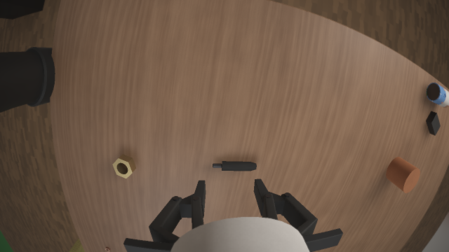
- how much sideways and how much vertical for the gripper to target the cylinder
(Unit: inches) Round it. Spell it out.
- eleven inches to the right, then one inch down
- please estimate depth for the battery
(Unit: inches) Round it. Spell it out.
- seven inches
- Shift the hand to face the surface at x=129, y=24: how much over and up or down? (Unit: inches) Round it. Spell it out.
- four inches to the left, then six inches up
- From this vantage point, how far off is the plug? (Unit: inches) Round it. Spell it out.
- nine inches
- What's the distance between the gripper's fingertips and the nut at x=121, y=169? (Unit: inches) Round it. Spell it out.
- six inches
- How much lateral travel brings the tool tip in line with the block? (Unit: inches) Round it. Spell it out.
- fifteen inches to the right
